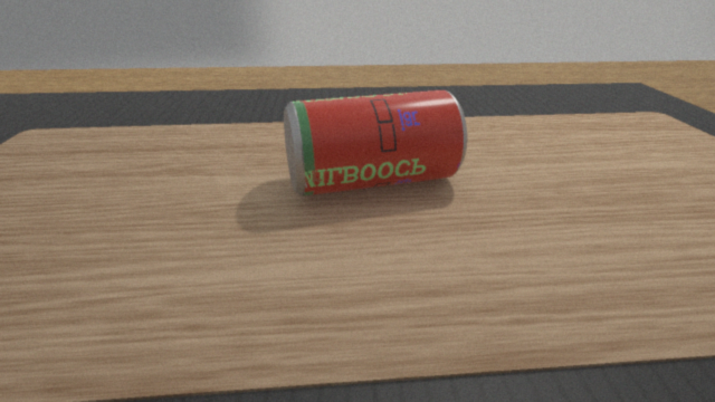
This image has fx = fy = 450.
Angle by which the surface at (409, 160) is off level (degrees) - 85°
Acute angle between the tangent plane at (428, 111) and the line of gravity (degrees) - 54°
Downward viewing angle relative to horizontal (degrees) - 29°
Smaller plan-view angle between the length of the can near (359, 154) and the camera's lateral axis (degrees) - 15°
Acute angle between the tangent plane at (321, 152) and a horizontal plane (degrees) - 74°
